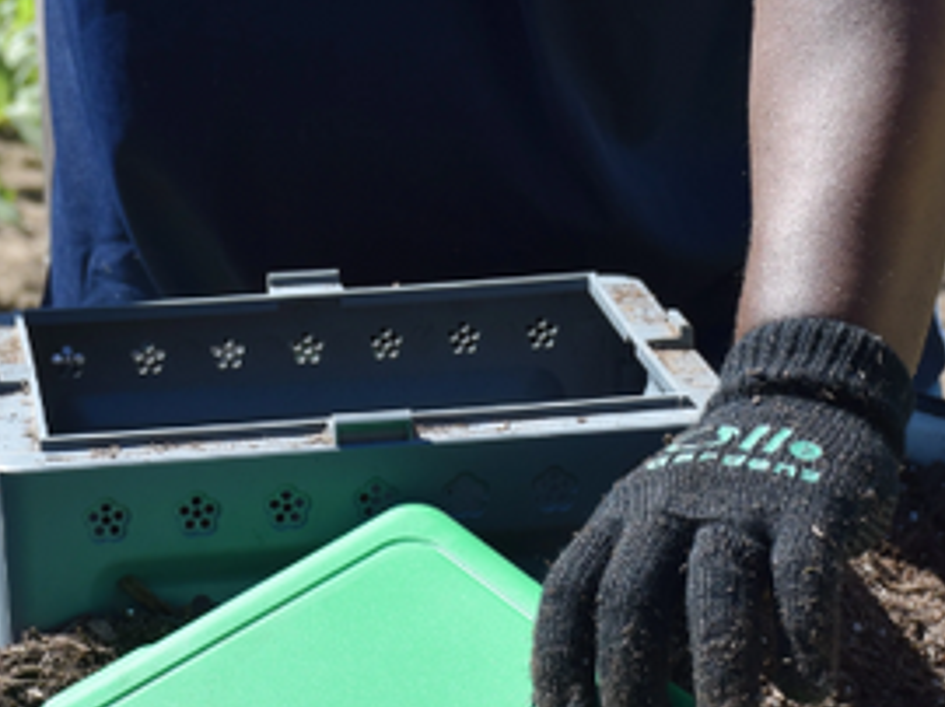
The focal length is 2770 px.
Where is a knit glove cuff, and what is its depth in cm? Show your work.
Position in the image: (820, 372)
Edge pixels: (729, 355), (915, 390)
Apparent size = √((915 - 729)² + (390 - 355)²) = 189 px
Real size ≈ 8.3 cm
Distance = focal length × real size / apparent size = 2770 × 8.3 / 189 = 121.6 cm
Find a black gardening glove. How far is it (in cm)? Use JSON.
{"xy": [729, 544], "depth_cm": 117.3}
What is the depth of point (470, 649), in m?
1.257
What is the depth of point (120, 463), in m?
1.267
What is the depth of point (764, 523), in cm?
118.3
